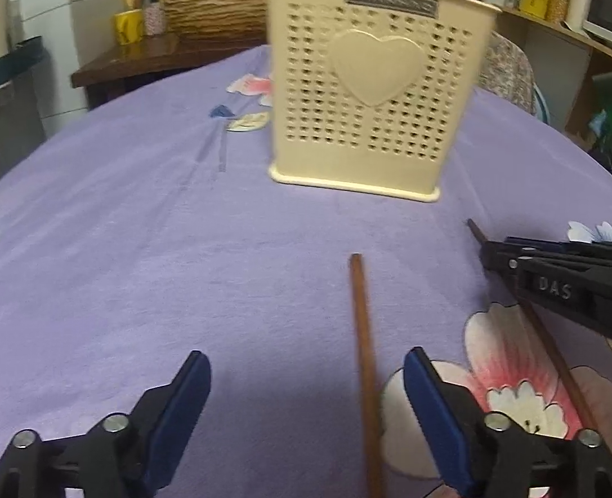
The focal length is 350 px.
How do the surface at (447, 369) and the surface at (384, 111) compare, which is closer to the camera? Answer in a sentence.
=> Comparing the surface at (447, 369) and the surface at (384, 111), the smaller distance from the camera belongs to the surface at (447, 369).
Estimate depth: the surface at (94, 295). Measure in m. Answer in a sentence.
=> In camera coordinates, the surface at (94, 295) has a depth of 0.17 metres.
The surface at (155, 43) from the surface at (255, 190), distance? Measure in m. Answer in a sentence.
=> The straight-line distance between the surface at (155, 43) and the surface at (255, 190) is 0.79 metres.
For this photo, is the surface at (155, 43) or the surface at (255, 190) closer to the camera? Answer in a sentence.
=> Between the surface at (155, 43) and the surface at (255, 190), the one that comes first in depth is the surface at (255, 190).
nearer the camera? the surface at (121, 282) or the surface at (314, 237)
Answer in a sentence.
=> Out of the surface at (121, 282) and the surface at (314, 237), closest to the camera is the surface at (121, 282).
